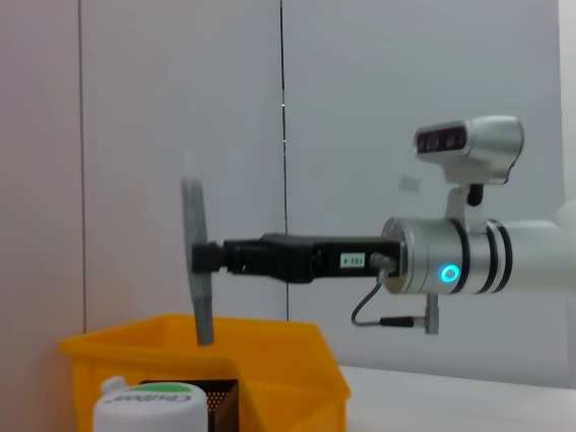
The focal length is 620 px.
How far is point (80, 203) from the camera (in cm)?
58.8
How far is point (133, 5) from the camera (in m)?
0.657
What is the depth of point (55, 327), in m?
0.559
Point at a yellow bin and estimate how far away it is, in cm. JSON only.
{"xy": [295, 391], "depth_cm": 58.1}
